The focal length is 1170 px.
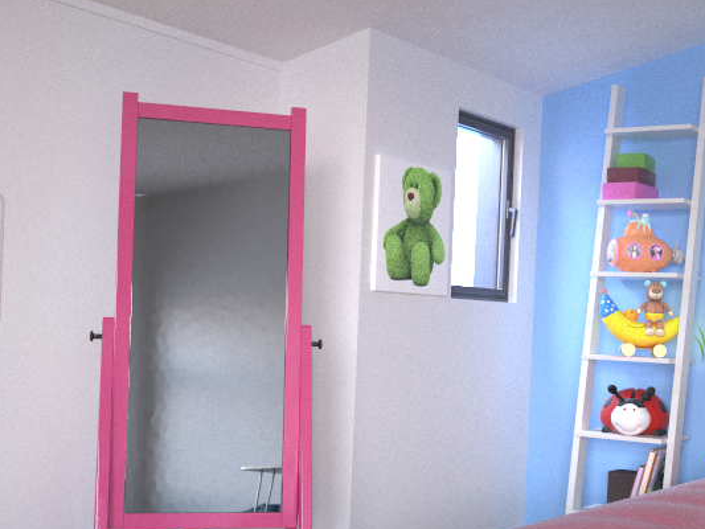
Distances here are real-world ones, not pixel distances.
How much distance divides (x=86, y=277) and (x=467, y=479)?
1.71m

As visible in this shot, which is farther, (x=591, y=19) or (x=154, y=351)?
(x=591, y=19)

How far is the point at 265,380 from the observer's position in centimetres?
314

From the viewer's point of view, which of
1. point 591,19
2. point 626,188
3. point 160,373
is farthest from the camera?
point 626,188

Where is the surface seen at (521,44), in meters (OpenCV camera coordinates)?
(0.59, -0.77, 4.13)

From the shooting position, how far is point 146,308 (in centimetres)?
310

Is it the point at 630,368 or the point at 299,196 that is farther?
the point at 630,368

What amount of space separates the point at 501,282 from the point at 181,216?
179 centimetres

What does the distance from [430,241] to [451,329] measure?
1.19 feet

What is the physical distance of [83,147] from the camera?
10.9 feet

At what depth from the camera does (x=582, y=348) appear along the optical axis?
4586 millimetres

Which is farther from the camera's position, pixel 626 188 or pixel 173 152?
pixel 626 188

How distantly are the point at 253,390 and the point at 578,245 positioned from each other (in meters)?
1.94

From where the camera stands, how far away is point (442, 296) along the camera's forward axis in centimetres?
416

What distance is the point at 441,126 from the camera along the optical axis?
13.6 ft

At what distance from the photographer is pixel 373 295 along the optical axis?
3.82 metres

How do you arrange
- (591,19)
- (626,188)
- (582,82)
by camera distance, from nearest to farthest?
1. (591,19)
2. (626,188)
3. (582,82)

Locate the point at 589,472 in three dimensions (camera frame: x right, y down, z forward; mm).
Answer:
(933, 820, 4532)

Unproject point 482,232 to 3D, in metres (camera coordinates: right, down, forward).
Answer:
(0.50, -0.12, 4.50)

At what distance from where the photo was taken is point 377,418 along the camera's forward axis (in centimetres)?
384

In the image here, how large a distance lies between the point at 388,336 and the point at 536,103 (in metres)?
1.36

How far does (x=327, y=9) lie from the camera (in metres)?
3.61

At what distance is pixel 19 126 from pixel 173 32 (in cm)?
65
